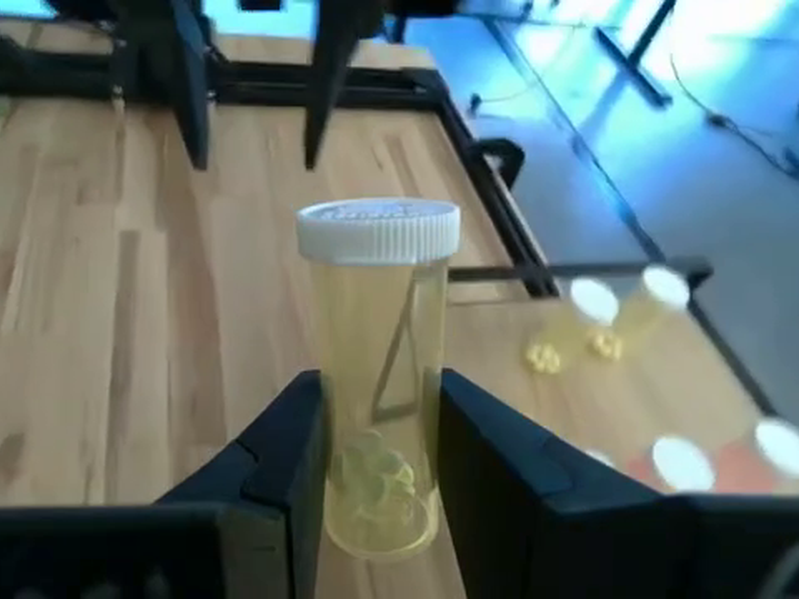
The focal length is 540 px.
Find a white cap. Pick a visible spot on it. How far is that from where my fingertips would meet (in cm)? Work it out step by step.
Where the fingertips would meet: pixel (383, 391), depth ~ 10.9 cm
White cap: pixel (380, 232), depth ~ 8.2 cm
Ahead = object depth - fingertip depth = 8.2 - 10.9 = -2.7 cm
Right of the fingertips ~ -0.3 cm
Down from the fingertips ~ -2.9 cm
Distance = sqrt(ahead**2 + right**2 + down**2) = sqrt((-2.7)**2 + (-0.3)**2 + (-2.9)**2) = 4.0 cm
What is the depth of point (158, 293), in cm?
48.6
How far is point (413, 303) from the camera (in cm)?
8.7
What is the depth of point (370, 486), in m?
0.10
